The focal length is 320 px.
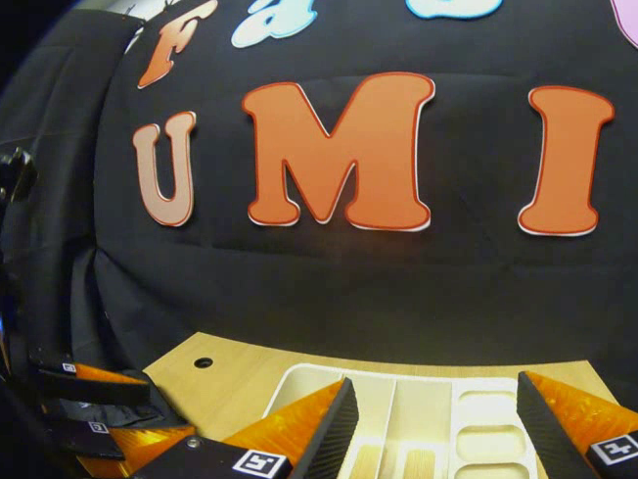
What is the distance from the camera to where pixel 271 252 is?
2.184 ft

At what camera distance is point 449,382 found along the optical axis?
0.362 m

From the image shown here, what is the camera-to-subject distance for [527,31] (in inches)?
12.79

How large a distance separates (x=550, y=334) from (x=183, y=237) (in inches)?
35.83

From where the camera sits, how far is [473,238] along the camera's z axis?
0.486 m

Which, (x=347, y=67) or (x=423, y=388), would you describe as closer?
(x=423, y=388)

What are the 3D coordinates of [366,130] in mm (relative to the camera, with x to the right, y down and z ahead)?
(69, -206, 492)

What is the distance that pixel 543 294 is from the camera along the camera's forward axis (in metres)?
0.465

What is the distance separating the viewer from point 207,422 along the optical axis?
517mm

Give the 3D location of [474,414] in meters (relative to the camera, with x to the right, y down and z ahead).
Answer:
(0.179, 0.260, 0.306)

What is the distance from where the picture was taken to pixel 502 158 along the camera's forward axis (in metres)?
0.419

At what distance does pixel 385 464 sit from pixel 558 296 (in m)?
0.478

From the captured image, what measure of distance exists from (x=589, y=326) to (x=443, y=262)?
1.215ft

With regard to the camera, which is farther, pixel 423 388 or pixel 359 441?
pixel 359 441

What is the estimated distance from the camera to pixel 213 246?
0.735 meters

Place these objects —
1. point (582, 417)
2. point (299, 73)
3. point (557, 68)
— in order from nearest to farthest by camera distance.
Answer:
point (582, 417) → point (557, 68) → point (299, 73)

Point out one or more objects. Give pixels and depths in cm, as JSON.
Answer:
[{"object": "bookshelf", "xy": [400, 437], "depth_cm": 42.3}]

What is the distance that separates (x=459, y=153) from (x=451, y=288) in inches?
11.10
